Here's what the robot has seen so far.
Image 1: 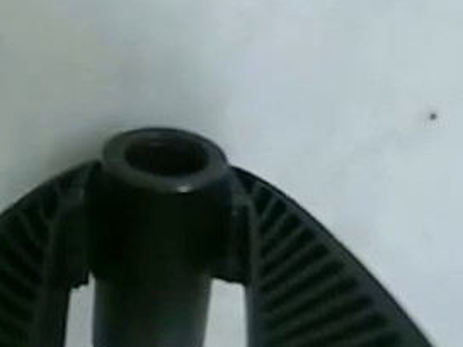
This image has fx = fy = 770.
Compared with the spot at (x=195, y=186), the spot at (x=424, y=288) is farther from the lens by 3.4 cm.
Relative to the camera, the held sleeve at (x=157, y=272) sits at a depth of 12.1 cm.
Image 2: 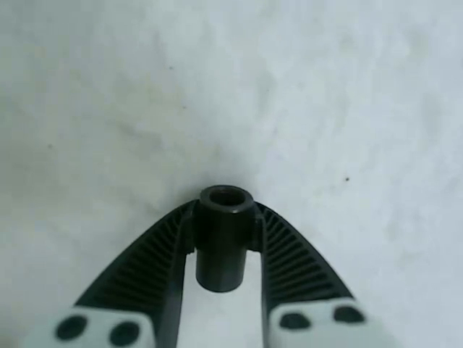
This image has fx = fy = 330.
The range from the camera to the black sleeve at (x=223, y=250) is 11.8 cm.
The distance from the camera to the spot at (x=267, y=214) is 12.1 cm.
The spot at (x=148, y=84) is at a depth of 11.7 cm.
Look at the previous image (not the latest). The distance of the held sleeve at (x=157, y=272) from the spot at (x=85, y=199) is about 1.6 cm.
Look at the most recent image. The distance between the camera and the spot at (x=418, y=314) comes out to 15.7 cm.
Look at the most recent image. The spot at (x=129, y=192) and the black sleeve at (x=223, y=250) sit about 4.4 cm from each other.
